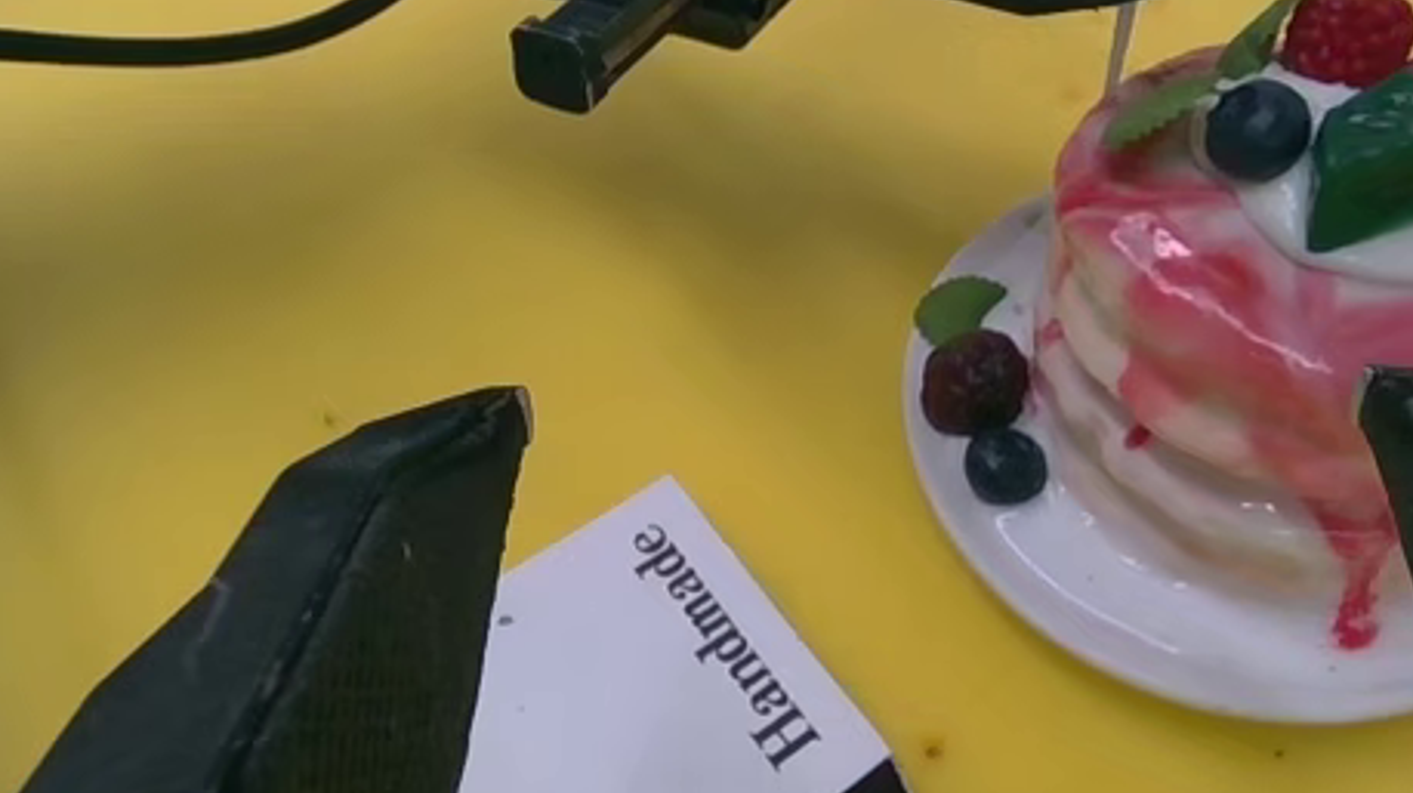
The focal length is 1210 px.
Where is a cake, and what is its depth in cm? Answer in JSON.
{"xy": [1300, 205], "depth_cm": 16.7}
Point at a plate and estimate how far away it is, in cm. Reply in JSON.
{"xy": [1115, 597], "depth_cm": 19.6}
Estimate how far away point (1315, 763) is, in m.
0.19
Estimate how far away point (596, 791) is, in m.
0.18
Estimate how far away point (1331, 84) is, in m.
0.17
